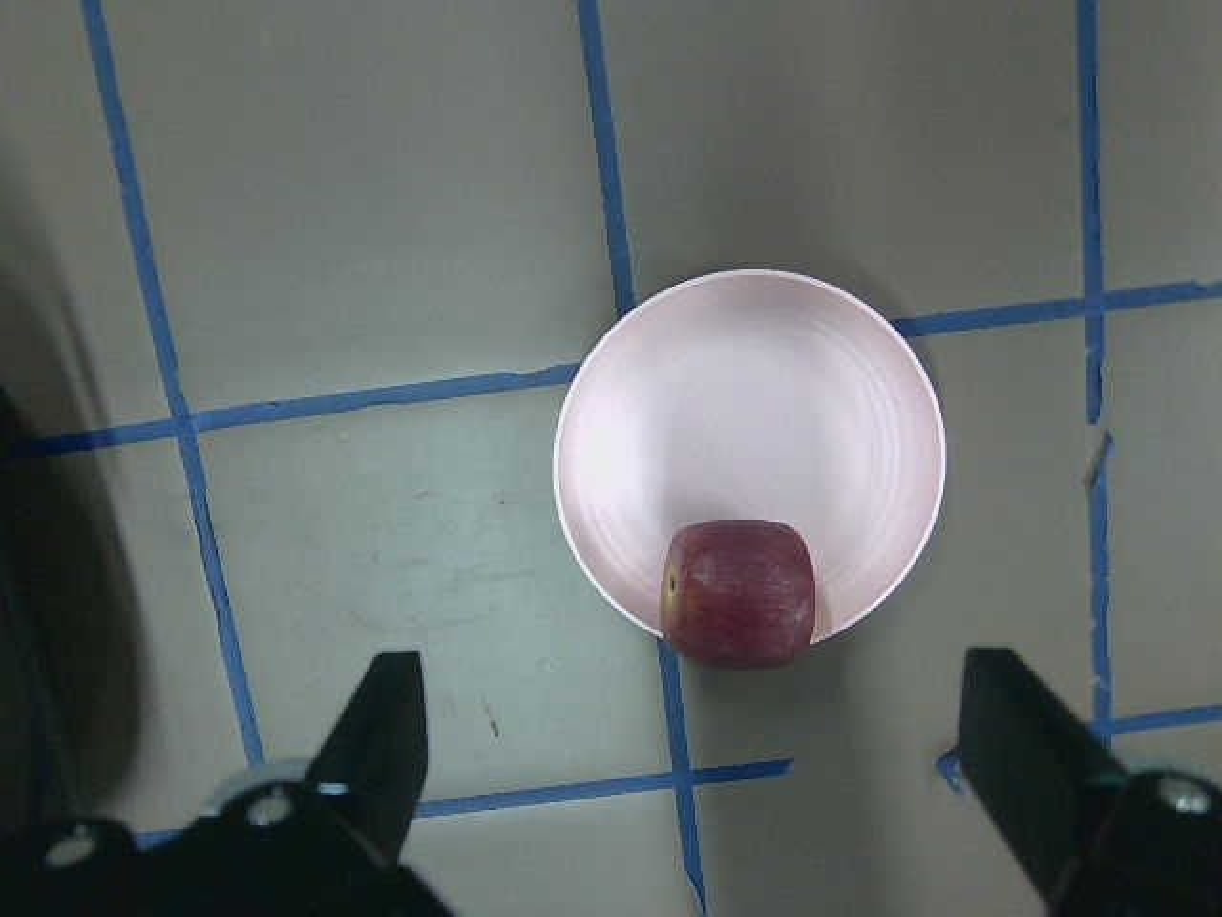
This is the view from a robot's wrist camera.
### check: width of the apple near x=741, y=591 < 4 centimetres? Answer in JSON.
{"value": false}

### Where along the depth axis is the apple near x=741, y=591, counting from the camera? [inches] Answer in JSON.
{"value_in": 15.9}

